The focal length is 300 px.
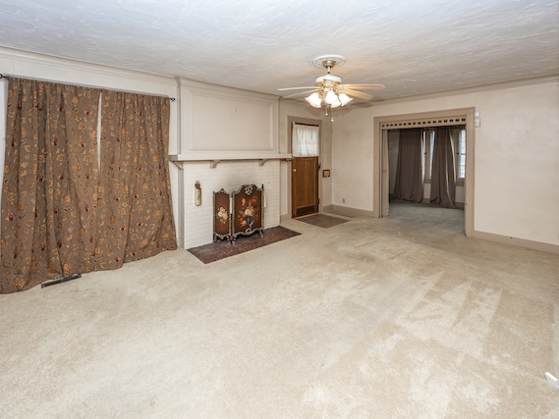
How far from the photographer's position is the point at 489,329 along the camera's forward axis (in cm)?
245

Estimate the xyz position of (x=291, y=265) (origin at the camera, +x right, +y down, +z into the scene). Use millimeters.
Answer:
(144, 705, 3834)

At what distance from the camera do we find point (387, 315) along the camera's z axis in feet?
8.73

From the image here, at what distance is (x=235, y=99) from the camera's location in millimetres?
4923

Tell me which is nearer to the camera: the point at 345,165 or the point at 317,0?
the point at 317,0

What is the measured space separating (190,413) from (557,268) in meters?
4.40

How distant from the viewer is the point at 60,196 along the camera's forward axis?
3.38 meters

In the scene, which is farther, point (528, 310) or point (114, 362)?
point (528, 310)

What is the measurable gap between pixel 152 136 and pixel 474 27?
12.1ft

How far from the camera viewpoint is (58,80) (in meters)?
3.32

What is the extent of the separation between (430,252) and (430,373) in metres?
2.66

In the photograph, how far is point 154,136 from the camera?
407 cm

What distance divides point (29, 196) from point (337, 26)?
346 centimetres

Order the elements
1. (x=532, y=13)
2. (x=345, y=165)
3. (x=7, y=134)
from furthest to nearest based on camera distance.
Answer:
(x=345, y=165) > (x=7, y=134) > (x=532, y=13)

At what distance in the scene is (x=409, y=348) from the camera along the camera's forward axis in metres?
2.20

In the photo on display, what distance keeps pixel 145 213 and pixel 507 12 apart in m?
4.24

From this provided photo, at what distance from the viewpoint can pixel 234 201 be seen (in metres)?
4.81

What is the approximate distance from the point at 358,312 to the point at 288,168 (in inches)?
157

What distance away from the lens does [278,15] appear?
7.76 ft

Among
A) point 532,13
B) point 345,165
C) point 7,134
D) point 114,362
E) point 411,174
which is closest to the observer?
point 114,362

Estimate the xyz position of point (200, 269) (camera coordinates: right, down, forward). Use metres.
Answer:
(-0.97, 0.74, 3.72)

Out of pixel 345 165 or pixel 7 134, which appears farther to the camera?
pixel 345 165

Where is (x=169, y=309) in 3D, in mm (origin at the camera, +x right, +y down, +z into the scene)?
(-1004, 912, 2750)
